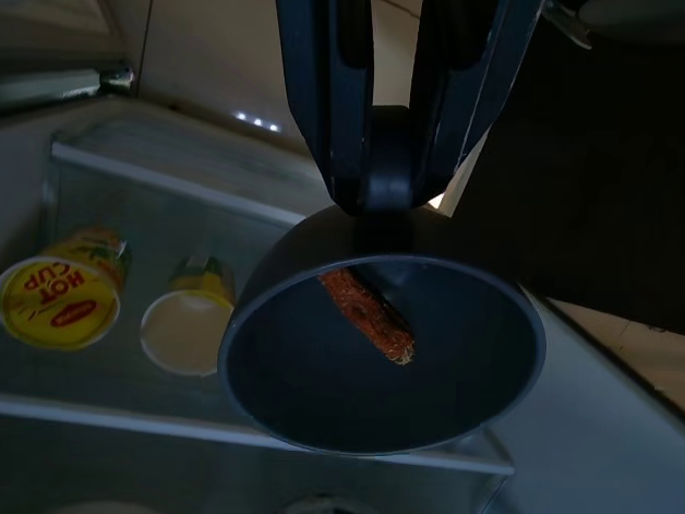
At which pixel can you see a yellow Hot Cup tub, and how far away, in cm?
x=60, y=306, 31 centimetres
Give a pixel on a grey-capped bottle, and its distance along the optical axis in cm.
I'd need a view that shows the grey-capped bottle, and this one doesn't.
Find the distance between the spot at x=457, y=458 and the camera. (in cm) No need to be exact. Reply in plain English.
Its depth is about 36 centimetres.
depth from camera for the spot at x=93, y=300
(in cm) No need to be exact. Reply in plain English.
Maybe 32 centimetres.
